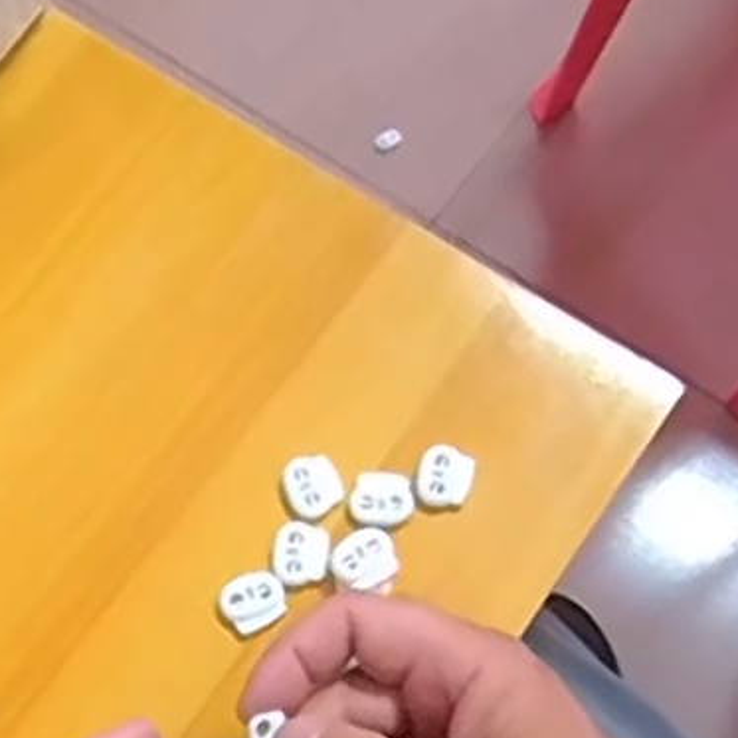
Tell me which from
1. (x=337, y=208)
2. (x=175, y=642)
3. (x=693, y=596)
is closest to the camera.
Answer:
(x=175, y=642)

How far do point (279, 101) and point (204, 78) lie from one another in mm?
72

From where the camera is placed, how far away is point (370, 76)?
1.063m

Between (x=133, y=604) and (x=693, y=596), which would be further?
(x=693, y=596)

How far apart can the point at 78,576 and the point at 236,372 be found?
0.094 meters

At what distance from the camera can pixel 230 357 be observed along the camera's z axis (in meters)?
0.462

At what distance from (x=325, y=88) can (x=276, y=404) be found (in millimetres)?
666

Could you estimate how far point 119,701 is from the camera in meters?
0.413

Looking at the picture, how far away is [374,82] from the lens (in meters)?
1.062

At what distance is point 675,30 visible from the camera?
952 mm

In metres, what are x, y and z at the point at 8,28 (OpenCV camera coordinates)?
(-0.142, -0.133, 0.498)

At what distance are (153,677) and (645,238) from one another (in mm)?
791

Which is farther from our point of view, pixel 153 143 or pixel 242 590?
pixel 153 143

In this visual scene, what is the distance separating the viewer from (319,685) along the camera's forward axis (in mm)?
354

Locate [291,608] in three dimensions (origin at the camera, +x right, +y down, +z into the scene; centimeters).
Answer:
(-2.7, 8.3, 42.3)

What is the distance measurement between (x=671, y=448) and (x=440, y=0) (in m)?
0.397

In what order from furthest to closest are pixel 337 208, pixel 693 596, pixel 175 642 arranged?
1. pixel 693 596
2. pixel 337 208
3. pixel 175 642

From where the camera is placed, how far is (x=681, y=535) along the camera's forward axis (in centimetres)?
101.3

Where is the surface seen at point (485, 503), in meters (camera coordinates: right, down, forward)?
(0.045, 0.052, 0.479)

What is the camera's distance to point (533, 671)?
0.348 m

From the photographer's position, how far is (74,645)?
1.383ft

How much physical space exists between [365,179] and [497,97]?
13.4cm
